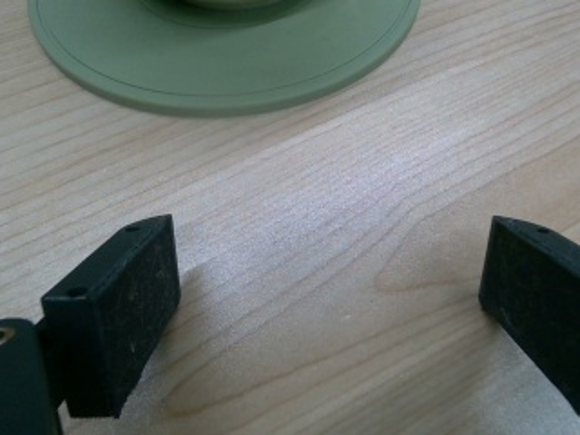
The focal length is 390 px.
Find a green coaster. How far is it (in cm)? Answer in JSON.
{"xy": [223, 55], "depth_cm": 13.9}
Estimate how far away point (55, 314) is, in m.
0.059
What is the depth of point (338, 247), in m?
0.109
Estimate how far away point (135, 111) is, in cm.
13.2
